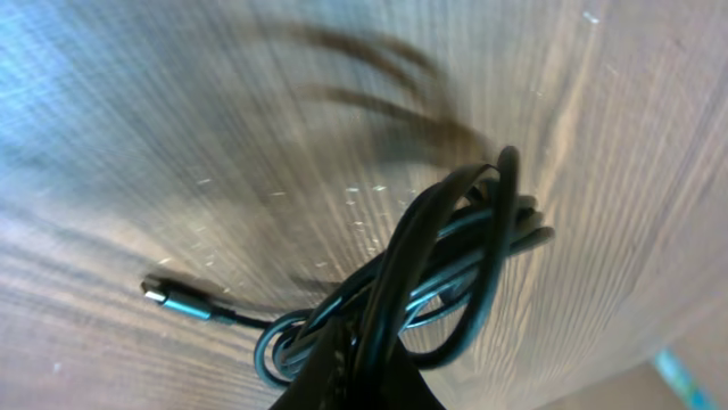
camera depth of the spot at (x=666, y=18) ... 12.5 cm
camera depth of the spot at (x=80, y=210) ... 10.9 cm
camera depth of the spot at (x=18, y=224) ... 10.6 cm
